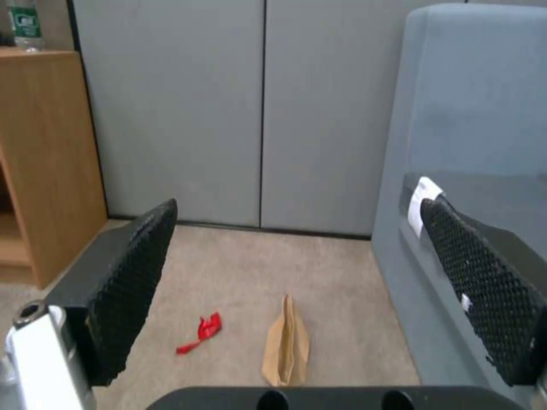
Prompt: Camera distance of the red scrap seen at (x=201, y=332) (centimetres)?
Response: 62.5 centimetres

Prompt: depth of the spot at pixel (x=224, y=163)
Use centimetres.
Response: 90.9 centimetres

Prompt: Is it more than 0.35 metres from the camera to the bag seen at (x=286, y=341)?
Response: yes

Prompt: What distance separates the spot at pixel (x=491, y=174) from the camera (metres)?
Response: 0.627 metres

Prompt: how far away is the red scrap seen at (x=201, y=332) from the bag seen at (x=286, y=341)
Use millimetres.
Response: 194 millimetres

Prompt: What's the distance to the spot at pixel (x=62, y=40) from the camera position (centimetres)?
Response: 78.5 centimetres

